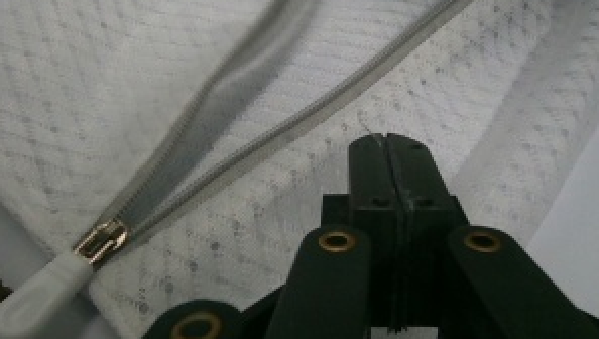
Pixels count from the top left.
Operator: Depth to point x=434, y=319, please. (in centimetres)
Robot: 7.5 centimeters.
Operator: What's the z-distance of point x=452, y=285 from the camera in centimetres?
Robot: 6.6 centimeters.
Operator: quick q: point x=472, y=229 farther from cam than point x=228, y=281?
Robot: Nope.
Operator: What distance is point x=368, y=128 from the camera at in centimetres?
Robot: 12.3 centimeters.
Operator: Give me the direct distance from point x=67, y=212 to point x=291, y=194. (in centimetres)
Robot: 5.1 centimeters.
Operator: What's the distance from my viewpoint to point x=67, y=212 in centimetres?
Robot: 10.5 centimeters.
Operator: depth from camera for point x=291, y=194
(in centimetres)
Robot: 10.4 centimeters.
